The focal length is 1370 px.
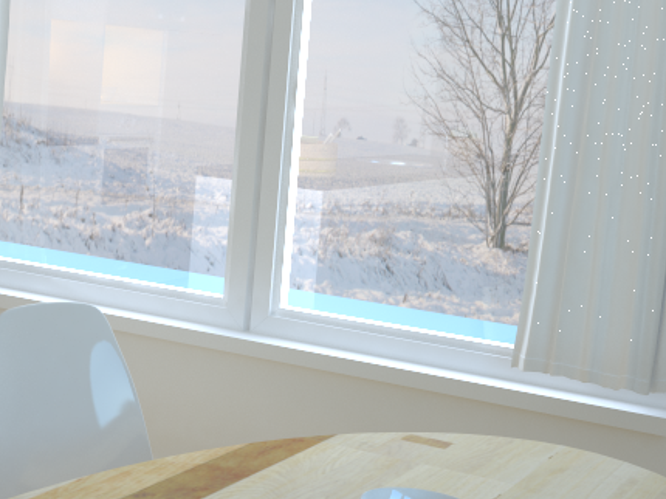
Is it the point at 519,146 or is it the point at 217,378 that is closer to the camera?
the point at 519,146

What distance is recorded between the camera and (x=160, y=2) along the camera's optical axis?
449cm

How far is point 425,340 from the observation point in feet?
13.7

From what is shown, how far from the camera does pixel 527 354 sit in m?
3.84

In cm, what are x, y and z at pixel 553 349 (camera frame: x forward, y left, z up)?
(380, -60, -27)

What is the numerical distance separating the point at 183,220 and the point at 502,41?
123 centimetres

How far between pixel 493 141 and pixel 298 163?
647mm

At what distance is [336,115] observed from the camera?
4253 millimetres

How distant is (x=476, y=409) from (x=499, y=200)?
612mm

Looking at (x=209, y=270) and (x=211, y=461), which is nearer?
(x=211, y=461)

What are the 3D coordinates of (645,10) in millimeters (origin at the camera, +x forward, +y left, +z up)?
(3643, -826, 635)

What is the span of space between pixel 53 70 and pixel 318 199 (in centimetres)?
111

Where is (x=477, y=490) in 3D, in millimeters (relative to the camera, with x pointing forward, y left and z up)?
(2329, -240, -400)

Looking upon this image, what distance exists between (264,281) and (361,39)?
83 cm

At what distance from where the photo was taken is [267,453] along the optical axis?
7.97 ft

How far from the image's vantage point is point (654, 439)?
382cm

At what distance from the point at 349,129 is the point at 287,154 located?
22 centimetres

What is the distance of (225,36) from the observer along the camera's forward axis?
14.4 ft

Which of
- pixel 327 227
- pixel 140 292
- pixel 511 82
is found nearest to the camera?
pixel 511 82

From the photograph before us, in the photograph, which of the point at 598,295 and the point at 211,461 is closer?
the point at 211,461

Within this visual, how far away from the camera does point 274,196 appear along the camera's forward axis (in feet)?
14.2

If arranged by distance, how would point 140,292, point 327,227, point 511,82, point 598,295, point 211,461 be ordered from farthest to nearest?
point 140,292 > point 327,227 > point 511,82 > point 598,295 > point 211,461

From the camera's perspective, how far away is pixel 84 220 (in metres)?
4.70
